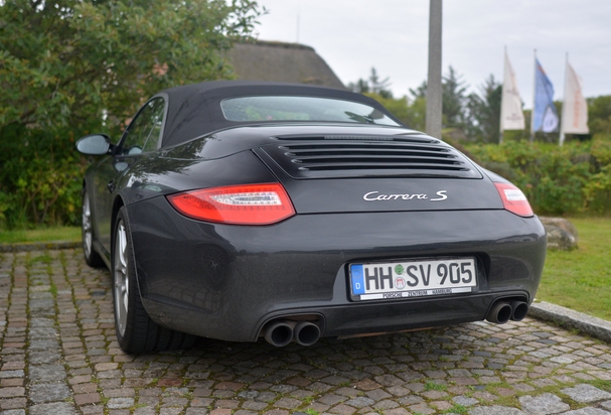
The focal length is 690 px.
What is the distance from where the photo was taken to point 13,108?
744cm

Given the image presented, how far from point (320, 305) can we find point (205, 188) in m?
0.70

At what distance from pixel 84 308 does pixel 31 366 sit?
1.31 metres

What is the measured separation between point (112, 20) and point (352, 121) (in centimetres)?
437

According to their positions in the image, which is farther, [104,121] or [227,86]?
[104,121]

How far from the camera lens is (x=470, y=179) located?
3329mm

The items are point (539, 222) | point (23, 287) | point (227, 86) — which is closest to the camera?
point (539, 222)

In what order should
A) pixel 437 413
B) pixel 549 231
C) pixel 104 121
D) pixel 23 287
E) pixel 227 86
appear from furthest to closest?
1. pixel 104 121
2. pixel 549 231
3. pixel 23 287
4. pixel 227 86
5. pixel 437 413

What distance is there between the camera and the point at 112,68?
27.2 ft

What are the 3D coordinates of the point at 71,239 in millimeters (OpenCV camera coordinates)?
(-2623, 356, 7732)

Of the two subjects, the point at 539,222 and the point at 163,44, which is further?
the point at 163,44

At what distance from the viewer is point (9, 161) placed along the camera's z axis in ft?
27.1

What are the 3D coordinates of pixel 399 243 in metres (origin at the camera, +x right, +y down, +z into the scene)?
(0.39, 0.15, 2.90)

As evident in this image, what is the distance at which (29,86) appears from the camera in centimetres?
752

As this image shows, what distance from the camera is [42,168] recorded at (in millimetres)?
8397

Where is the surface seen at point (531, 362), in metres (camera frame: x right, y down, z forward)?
(1.19, 0.81, 3.61)

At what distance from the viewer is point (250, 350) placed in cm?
379

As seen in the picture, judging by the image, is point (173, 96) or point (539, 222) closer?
point (539, 222)

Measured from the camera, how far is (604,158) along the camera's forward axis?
11177 millimetres

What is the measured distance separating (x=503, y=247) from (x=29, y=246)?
5707 millimetres

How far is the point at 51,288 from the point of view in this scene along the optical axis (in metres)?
5.46

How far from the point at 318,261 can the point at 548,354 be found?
1.70 m

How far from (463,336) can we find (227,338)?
1.75 metres
